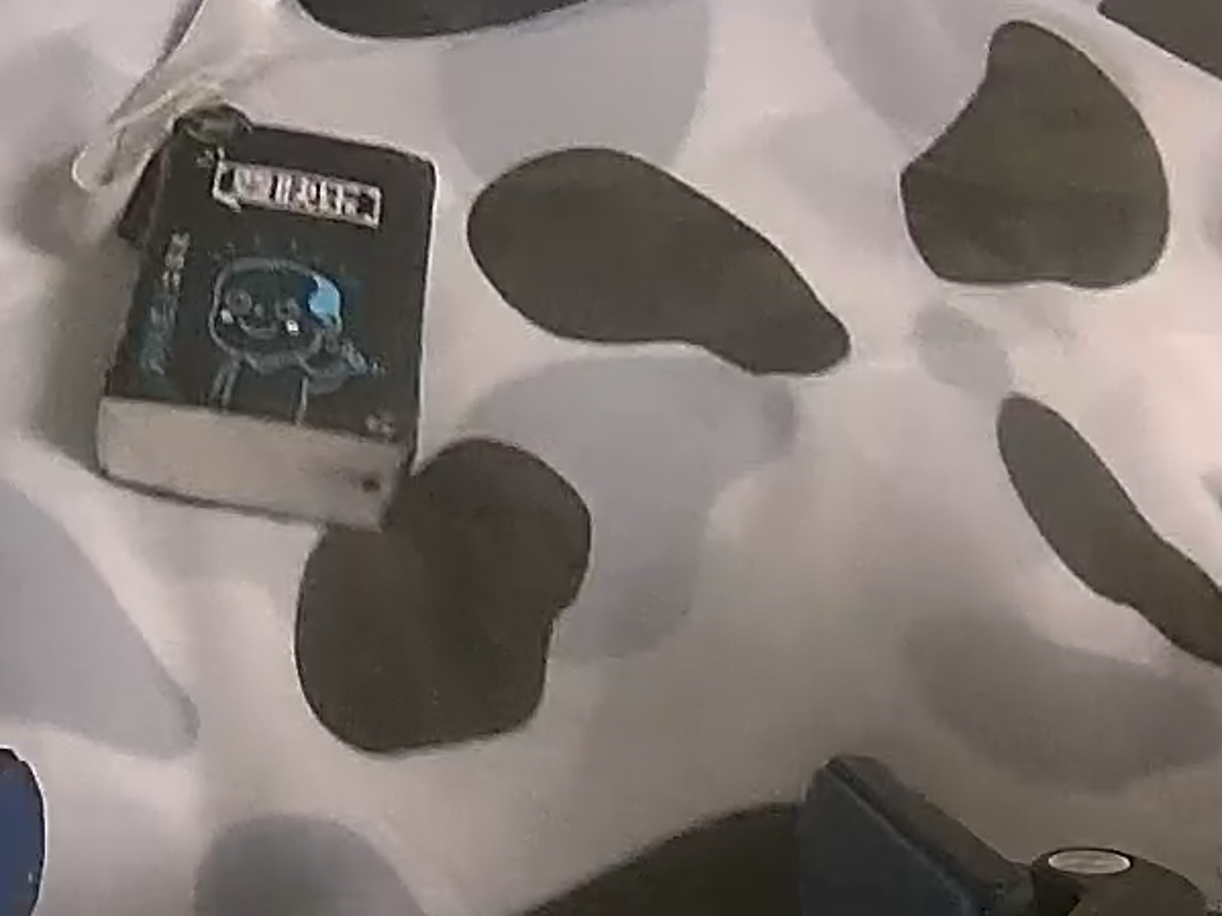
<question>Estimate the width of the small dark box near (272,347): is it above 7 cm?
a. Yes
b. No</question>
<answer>b</answer>
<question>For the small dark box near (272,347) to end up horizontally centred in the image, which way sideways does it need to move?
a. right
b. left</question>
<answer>a</answer>
